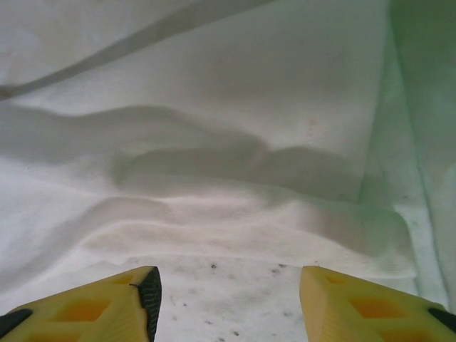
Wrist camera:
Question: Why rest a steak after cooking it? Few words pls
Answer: So it keeps its juices

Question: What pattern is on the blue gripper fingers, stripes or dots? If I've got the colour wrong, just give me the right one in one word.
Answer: Yellow

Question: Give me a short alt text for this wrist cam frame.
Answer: Rumpled cloth below an open gripper

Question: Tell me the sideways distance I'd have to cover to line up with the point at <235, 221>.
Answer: 0.3 cm right.

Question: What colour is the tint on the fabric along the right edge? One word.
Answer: Green

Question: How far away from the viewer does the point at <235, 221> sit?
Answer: ~13.0 cm.

